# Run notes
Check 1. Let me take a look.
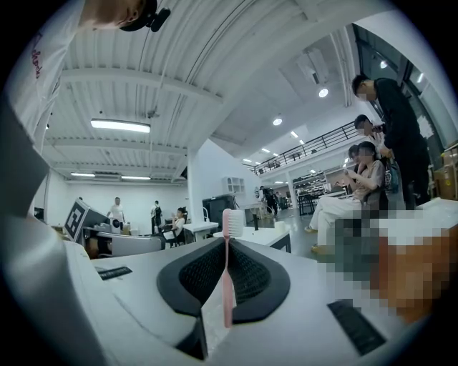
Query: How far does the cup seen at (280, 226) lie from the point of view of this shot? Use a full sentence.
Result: Looking through the camera, the cup seen at (280, 226) is about 0.81m away.
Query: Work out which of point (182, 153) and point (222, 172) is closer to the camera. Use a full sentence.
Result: Looking at point (182, 153) and point (222, 172), the camera sits closer to point (182, 153).
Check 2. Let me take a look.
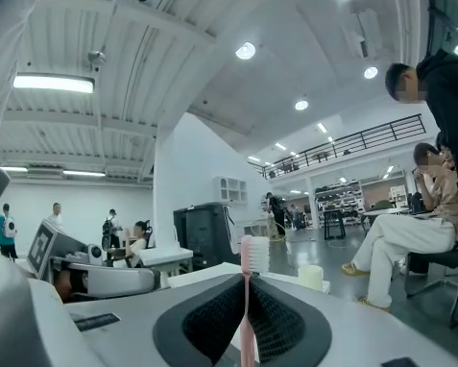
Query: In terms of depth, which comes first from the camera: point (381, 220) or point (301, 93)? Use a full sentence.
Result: In the comparison between point (381, 220) and point (301, 93), the closer to the camera is point (381, 220).
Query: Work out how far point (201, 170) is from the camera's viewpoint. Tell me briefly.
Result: The camera is separated from point (201, 170) by 3.38m.
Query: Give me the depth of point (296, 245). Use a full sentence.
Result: By my estimate, point (296, 245) is 2.96m from the camera.
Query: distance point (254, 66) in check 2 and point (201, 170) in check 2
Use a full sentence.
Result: In the real scene, point (254, 66) in check 2 and point (201, 170) in check 2 are separated by 3.94m, point to point.
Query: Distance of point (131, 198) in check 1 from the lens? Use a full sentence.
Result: The estimated depth of point (131, 198) in check 1 from the camera is 3.82m.
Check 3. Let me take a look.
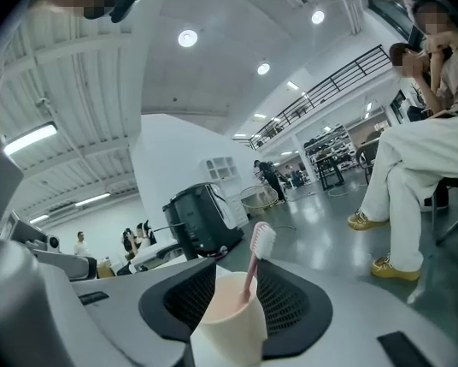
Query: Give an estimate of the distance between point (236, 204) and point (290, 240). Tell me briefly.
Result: Taking depth into account, point (236, 204) and point (290, 240) are 1.82m apart.
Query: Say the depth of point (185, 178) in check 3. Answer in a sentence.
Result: The distance between the camera and point (185, 178) in check 3 comes out to 2.87m.
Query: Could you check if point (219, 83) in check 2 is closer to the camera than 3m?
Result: no
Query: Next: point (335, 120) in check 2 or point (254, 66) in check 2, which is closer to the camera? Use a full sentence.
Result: Of point (335, 120) in check 2 and point (254, 66) in check 2, nearest the camera position is point (254, 66) in check 2.
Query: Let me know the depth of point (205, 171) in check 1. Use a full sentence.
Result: Along the camera's viewing axis, point (205, 171) in check 1 is 3.61m out.
